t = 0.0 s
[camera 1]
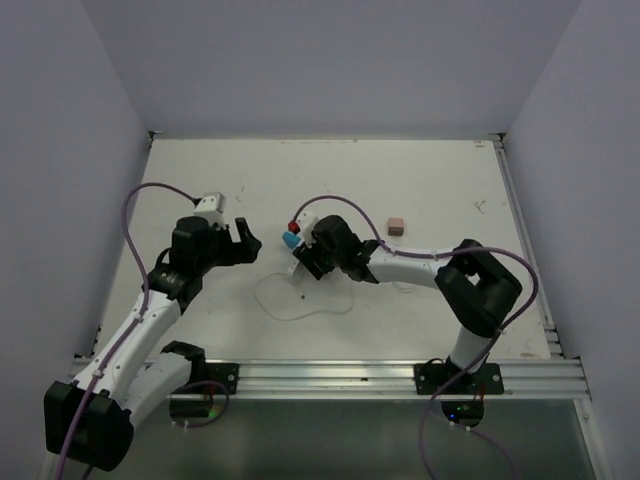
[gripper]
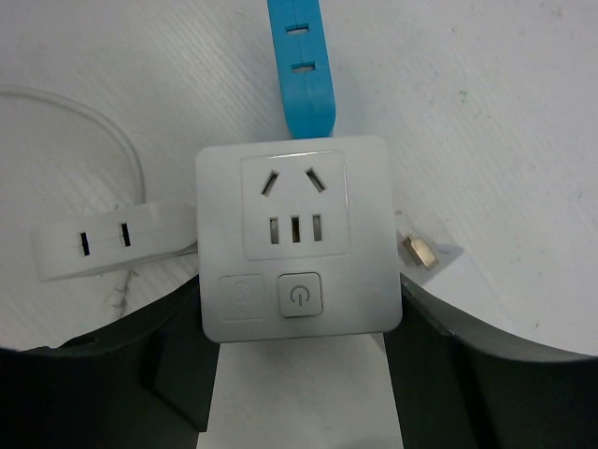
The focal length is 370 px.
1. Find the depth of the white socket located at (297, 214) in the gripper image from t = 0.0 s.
~10.6 cm
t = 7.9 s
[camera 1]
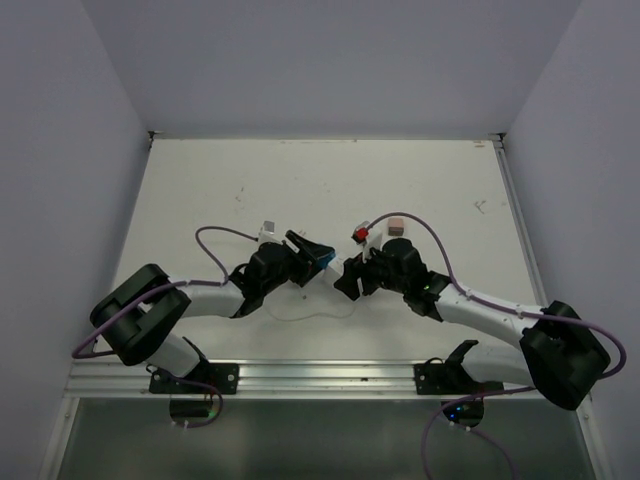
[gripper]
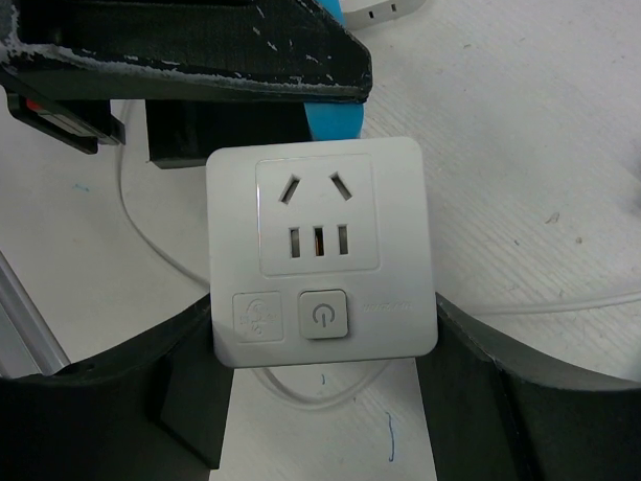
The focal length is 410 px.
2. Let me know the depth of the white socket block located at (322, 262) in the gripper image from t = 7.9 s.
~10.6 cm
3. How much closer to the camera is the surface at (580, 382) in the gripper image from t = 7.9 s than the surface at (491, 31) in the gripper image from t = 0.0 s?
12.7 cm
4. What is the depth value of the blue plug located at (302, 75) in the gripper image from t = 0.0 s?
~11.2 cm
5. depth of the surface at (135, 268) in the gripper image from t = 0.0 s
~17.6 cm
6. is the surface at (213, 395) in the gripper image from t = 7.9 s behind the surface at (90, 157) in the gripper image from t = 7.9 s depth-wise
no
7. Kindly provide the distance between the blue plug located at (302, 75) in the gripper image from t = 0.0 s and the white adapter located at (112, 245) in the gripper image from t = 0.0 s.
~7.7 cm
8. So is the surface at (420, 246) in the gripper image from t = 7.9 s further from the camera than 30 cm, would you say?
no
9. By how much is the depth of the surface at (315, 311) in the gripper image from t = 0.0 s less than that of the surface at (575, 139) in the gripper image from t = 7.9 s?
9.1 cm
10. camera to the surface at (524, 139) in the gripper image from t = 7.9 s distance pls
~20.2 cm
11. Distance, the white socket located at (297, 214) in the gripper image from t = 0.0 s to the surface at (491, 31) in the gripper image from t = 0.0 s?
~16.1 cm
